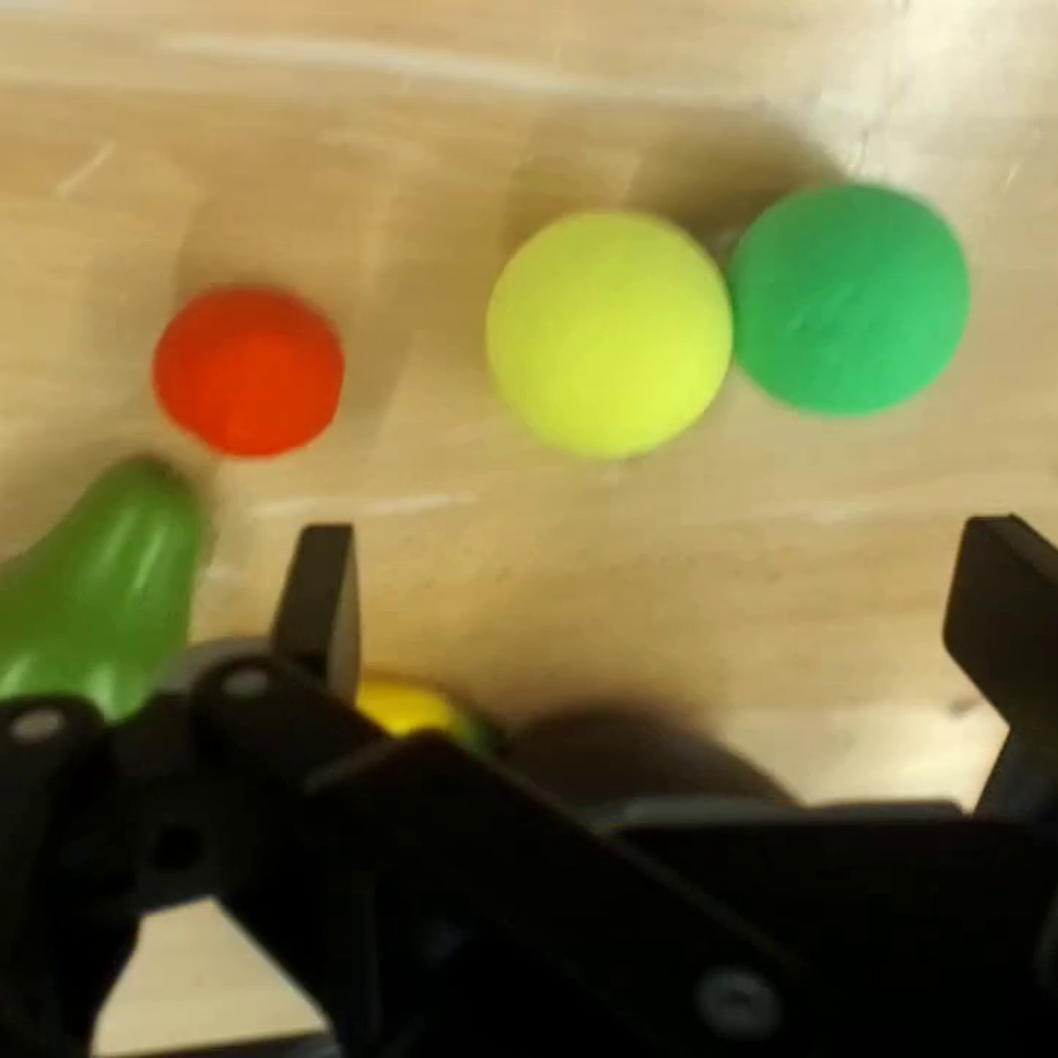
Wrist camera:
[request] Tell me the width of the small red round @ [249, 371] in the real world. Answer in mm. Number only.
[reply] 47
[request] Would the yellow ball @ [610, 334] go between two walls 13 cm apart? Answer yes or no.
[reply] Yes
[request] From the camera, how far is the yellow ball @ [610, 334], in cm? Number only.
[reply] 25.6
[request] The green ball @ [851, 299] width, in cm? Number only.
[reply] 5.7
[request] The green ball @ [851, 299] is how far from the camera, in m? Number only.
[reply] 0.257
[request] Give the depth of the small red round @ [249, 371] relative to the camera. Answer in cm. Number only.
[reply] 25.3
